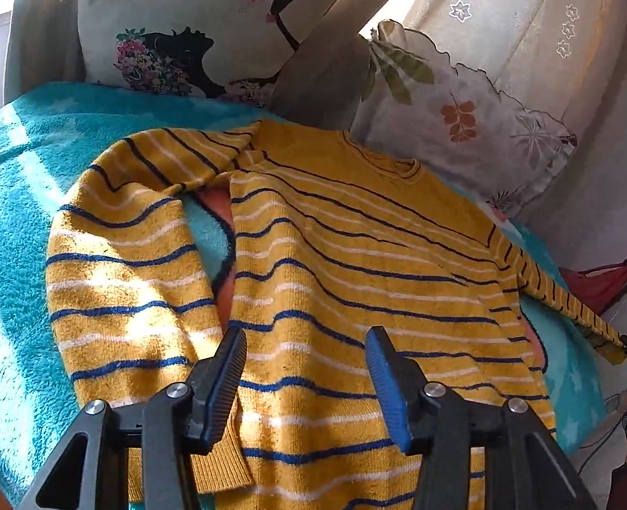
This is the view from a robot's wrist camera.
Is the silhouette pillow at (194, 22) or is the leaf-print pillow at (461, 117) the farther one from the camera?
That's the leaf-print pillow.
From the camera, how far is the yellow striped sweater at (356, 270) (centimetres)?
The depth is 26.0 centimetres.
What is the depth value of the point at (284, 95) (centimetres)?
The camera is 44.4 centimetres from the point at (284, 95).
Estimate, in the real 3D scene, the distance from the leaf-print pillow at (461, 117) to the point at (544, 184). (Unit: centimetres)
It comes to 29.6 centimetres.
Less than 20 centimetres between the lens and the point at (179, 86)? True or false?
False.
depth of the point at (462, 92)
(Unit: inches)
Around 14.5 inches.
